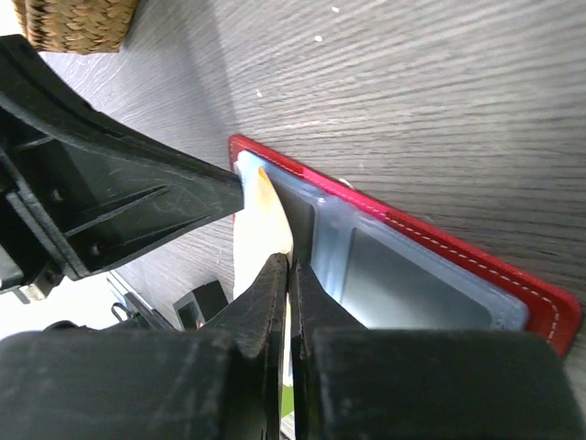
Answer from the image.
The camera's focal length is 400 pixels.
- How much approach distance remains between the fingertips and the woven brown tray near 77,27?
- Around 6.2 in to go.
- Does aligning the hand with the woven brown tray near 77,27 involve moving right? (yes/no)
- no
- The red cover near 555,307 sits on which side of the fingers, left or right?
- It's right for the red cover near 555,307.
